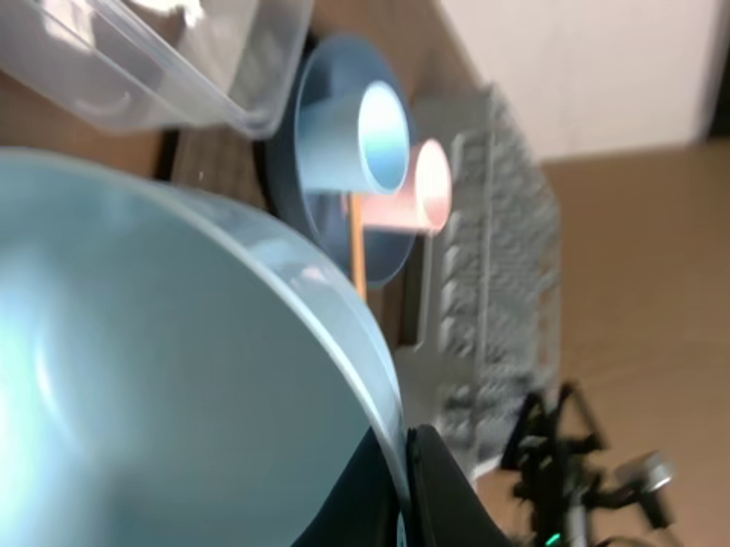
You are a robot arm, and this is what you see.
[request] i need the depth for the surface at [352, 199]
(in cm) Just the number.
[reply] 40.5
[request] How far is the surface at [406, 286] from where the picture was taken? (in cm) Just the number.
[reply] 56.2
[request] If I'm looking through this camera, how far away is the surface at [692, 152]? (in cm) Just the number.
[reply] 96.6
[request] Along the viewing direction, how far away is the surface at [625, 414]? (in cm) Just the number.
[reply] 91.2
[request] What distance is the surface at [522, 392] from the camera at? (in cm) Just the number.
[reply] 87.8
[request] Is the surface at [326, 105] nearer to the camera than the surface at [265, 377], or the other way round?
[reply] surface at [265, 377]
[request] What is the true 3D distance from the surface at [406, 286] to the surface at [625, 414]? (in cm) Just the number.
[reply] 62.6
